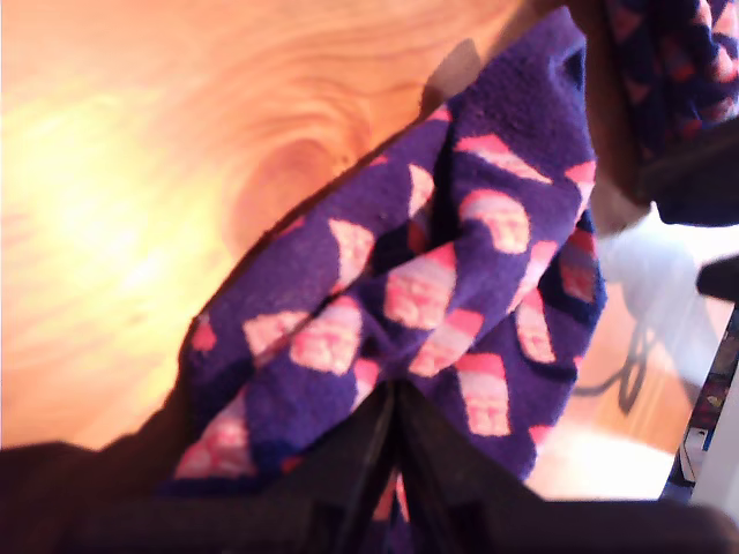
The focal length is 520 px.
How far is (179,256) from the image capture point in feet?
0.35

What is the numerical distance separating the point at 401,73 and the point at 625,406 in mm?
185

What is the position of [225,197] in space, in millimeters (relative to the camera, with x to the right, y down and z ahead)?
(-33, -19, 112)

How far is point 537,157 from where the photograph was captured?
13.8 centimetres

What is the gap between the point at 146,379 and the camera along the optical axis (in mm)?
102

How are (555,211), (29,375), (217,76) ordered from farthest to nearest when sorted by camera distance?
(555,211) → (217,76) → (29,375)

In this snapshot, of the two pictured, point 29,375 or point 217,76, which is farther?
point 217,76

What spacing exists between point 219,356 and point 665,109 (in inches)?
8.23

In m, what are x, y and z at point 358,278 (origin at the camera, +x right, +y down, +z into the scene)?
(-0.006, -0.002, 0.121)

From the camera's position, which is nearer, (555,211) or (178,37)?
(178,37)

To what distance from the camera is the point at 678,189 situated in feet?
0.56

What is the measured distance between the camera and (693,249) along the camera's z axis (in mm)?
295

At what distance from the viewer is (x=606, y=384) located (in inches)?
9.08

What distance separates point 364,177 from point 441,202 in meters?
0.03

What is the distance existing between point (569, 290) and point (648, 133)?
0.11m

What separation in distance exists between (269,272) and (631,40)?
0.19 metres

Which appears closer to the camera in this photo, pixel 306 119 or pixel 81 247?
pixel 81 247

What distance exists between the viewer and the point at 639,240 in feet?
0.81

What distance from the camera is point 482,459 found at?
90 millimetres

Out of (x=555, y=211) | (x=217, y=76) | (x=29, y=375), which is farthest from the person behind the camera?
(x=555, y=211)

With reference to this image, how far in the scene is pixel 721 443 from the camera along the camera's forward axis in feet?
1.17

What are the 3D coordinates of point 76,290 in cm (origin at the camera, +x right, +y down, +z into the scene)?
(-5.4, 0.1, 9.3)
